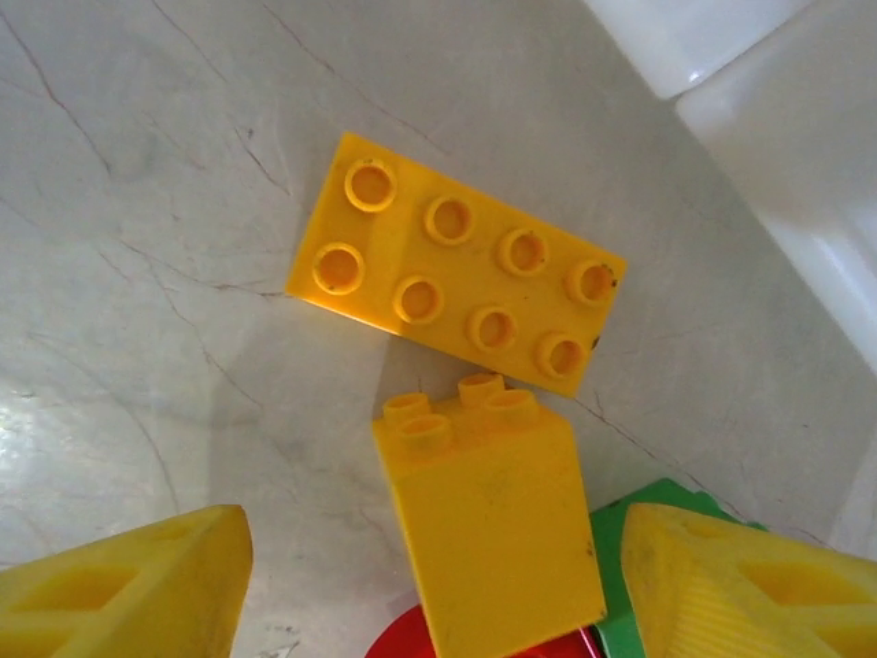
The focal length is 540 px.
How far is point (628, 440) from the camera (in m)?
0.13
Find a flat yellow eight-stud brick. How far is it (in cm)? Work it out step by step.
Location: (459, 281)
Opposite edges: (314, 211), (601, 328)
Size in the image = √((601 − 314)² + (328 − 211)²) = 310 px
True size ≈ 6.2 cm
Depth = focal length × true size ÷ size in the image = 540 × 6.2 ÷ 310 = 10.8 cm
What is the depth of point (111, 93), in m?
0.10
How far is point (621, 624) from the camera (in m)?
0.10
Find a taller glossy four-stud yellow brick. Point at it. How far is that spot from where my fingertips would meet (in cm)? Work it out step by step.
Where the fingertips would meet: at (435, 534), depth ≈ 9.3 cm
Taller glossy four-stud yellow brick: at (493, 536), depth ≈ 9.0 cm
Ahead = object depth − fingertip depth = 9.0 − 9.3 = -0.3 cm
Right of the fingertips ≈ 1.0 cm
Down from the fingertips ≈ -0.1 cm
Straight-line distance = √(ahead² + right² + down²) = √((-0.3)² + 1.0² + (-0.1)²) = 1.0 cm
